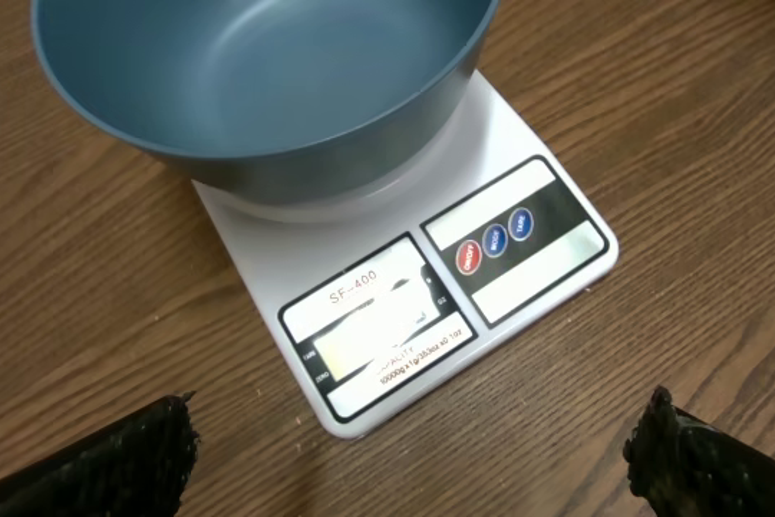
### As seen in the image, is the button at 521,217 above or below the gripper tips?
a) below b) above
b)

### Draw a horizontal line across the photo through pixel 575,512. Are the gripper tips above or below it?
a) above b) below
a)

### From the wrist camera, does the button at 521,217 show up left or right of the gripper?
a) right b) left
a)

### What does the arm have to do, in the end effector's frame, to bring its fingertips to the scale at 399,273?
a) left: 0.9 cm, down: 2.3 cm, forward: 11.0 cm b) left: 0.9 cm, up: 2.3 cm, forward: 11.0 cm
a)

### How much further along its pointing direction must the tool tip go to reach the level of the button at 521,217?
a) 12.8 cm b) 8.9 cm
a)

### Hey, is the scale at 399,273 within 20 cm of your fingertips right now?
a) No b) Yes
b)

